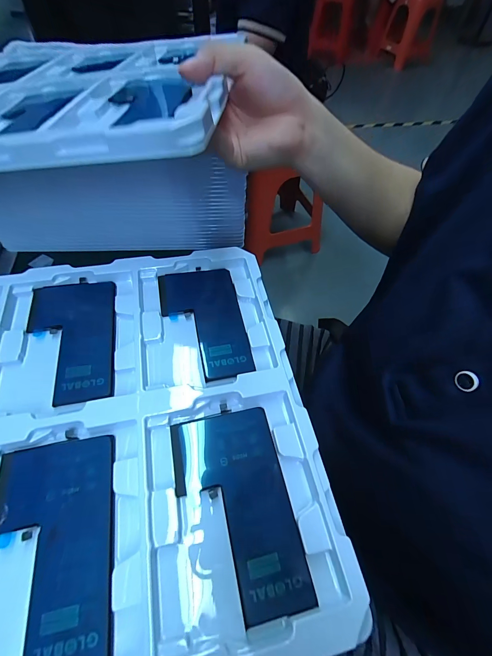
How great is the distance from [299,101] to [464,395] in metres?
0.253

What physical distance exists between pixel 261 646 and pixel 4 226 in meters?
0.476

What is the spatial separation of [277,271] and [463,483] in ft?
4.240

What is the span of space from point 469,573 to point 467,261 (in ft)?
0.592

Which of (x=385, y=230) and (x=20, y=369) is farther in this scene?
(x=385, y=230)

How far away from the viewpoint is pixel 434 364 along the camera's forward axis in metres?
0.197

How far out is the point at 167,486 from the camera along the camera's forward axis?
0.620 ft

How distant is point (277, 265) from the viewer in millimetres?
1414

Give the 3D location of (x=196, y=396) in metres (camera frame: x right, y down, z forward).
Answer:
(-0.034, 0.047, 0.212)

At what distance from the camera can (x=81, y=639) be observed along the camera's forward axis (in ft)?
0.484

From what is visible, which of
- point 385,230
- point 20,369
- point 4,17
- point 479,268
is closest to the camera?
point 479,268

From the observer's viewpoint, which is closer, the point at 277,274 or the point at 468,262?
the point at 468,262

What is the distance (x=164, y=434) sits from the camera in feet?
0.676

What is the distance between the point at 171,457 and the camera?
0.199 m

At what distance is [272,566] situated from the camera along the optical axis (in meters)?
0.167

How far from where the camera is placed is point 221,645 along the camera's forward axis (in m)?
0.147

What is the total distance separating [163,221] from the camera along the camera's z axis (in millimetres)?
396

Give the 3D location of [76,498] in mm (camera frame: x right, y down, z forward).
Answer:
(-99, 99, 180)

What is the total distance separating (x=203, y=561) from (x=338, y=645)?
0.075 meters

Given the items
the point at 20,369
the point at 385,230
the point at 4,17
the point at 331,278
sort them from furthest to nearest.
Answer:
1. the point at 331,278
2. the point at 4,17
3. the point at 385,230
4. the point at 20,369

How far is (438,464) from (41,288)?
1.070 ft

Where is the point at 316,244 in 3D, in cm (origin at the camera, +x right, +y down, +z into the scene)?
(31.3, -37.3, 137.9)

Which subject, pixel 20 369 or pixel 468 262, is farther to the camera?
pixel 20 369
